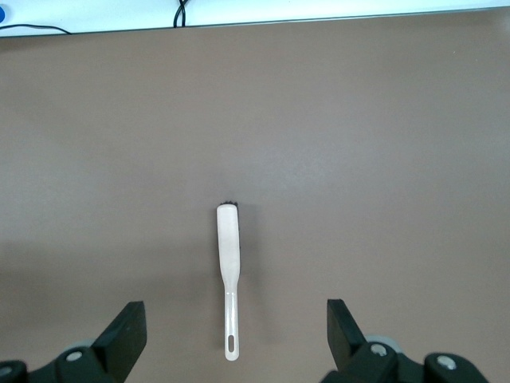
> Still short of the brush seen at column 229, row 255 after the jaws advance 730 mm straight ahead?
no
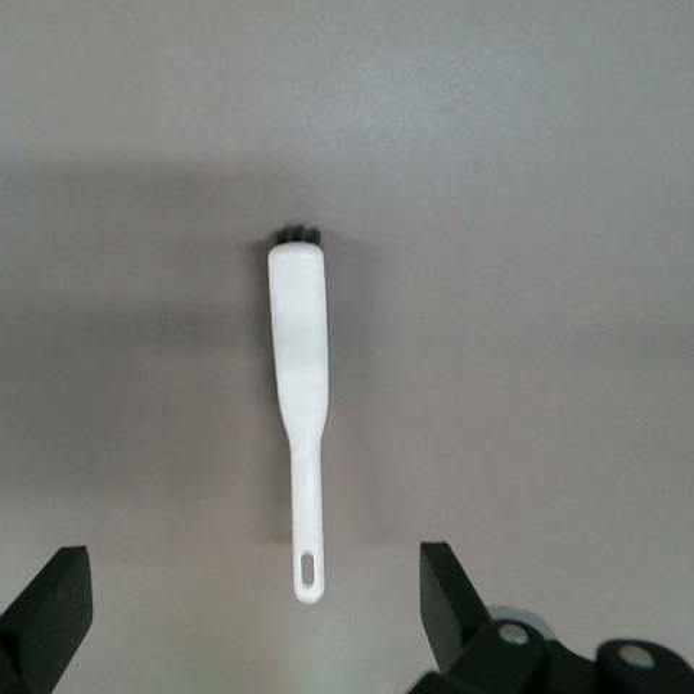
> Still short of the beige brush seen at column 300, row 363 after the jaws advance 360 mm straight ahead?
no
